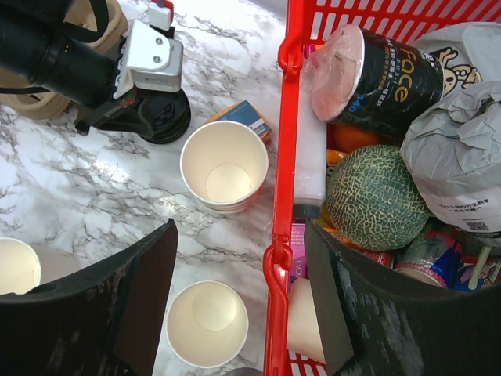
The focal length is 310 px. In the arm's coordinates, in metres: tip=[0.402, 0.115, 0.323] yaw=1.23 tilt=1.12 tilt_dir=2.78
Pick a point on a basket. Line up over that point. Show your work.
Basket: pixel (402, 19)
Going straight down, the gripper lands at: (241, 256)
Error right in the picture: about 0.192 m
Error up in the picture: about 0.261 m
Picture right, in the arm's axes = (cos(yaw), sin(yaw)) = (cos(1.23), sin(1.23)) = (0.334, 0.942)
Picture up, in the arm's axes = (-sin(yaw), cos(yaw)) = (-0.942, 0.334)
Move = error right * picture right + error up * picture up = 0.192 * (0.334, 0.942) + 0.261 * (-0.942, 0.334) = (-0.182, 0.268) m
Goal = tip + move = (0.402, 0.115) + (-0.182, 0.268) = (0.220, 0.383) m
Length of the move = sqrt((-0.182)^2 + 0.268^2) = 0.324 m
Lined up before the move (within 0.02 m)? 0.324 >= 0.02, so no
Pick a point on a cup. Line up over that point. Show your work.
Cup: pixel (223, 156)
Going straight down, the gripper lands at: (241, 256)
Error right in the picture: about -0.022 m
Error up in the picture: about 0.121 m
Picture right, in the arm's axes = (cos(yaw), sin(yaw)) = (cos(1.23), sin(1.23)) = (0.334, 0.942)
Picture up, in the arm's axes = (-sin(yaw), cos(yaw)) = (-0.942, 0.334)
Move = error right * picture right + error up * picture up = -0.022 * (0.334, 0.942) + 0.121 * (-0.942, 0.334) = (-0.121, 0.020) m
Goal = tip + move = (0.402, 0.115) + (-0.121, 0.020) = (0.281, 0.135) m
Length of the move = sqrt((-0.121)^2 + 0.020^2) = 0.123 m
Lined up before the move (within 0.02 m)? 0.123 >= 0.02, so no
